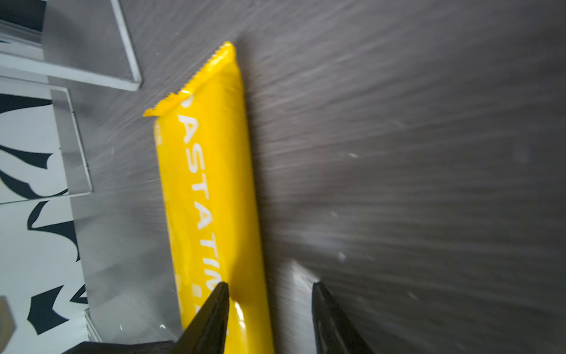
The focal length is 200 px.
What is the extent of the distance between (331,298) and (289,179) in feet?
0.166

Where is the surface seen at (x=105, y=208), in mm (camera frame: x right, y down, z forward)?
(-267, 44, 320)

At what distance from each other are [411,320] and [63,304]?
2.835 ft

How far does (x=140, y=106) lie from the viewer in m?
0.194

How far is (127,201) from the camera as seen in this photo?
251mm

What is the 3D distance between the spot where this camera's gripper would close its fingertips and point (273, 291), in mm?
22

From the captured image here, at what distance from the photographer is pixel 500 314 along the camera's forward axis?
5.9 centimetres

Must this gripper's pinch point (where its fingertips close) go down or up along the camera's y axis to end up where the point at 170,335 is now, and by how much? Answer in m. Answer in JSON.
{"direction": "down", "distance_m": 0.108}

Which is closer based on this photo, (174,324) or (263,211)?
(263,211)

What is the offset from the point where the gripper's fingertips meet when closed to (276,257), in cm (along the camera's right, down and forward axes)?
(0.4, -1.0, 1.5)

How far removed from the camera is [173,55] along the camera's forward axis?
14.9cm

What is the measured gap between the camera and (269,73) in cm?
9.9

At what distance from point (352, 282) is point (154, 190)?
0.619ft

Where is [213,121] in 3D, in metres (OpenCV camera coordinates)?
(-0.028, -0.026, 0.097)

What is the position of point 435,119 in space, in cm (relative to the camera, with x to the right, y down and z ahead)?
(5.3, -1.8, 6.3)

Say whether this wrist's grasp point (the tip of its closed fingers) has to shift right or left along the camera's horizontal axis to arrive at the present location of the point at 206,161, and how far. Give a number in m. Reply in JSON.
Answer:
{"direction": "left", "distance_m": 0.032}

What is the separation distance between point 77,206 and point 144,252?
1.311 feet

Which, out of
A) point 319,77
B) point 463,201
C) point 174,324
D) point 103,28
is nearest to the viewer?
point 463,201

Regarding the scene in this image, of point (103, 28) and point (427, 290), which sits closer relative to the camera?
point (427, 290)

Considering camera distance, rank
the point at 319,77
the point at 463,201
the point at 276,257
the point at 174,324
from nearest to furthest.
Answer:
the point at 463,201, the point at 319,77, the point at 276,257, the point at 174,324

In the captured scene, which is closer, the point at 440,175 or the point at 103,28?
the point at 440,175

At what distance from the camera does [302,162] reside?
93 millimetres

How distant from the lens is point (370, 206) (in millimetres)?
78

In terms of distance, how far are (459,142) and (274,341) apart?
0.129 metres

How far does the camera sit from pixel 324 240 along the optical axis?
0.299 ft

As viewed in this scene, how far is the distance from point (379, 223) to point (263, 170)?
0.198 ft

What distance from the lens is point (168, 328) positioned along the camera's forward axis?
21.5 centimetres
